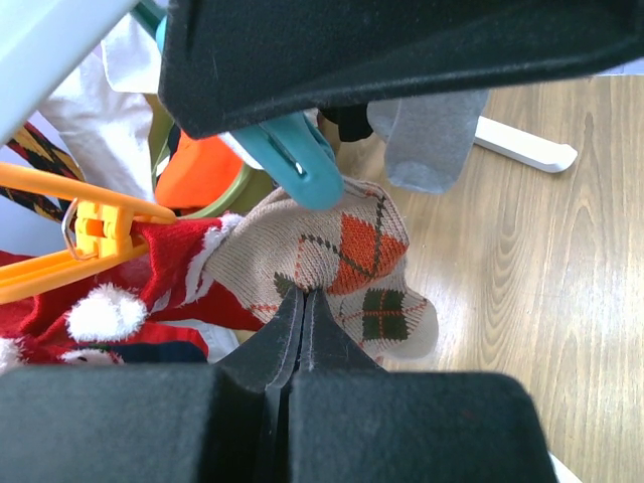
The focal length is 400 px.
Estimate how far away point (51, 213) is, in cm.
33.7
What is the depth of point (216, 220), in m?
0.139
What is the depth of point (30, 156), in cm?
31.1
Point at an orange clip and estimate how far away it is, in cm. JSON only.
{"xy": [106, 213], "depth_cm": 10.6}
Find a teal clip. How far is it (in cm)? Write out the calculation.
Position in the image: (287, 145)
Opposite edges: (272, 178), (319, 133)
Span in pixels = √((319 − 272)² + (178 − 133)²) = 65 px
Real span ≈ 1.6 cm
Depth = focal length × real span ÷ span in pixels = 400 × 1.6 ÷ 65 = 9.8 cm
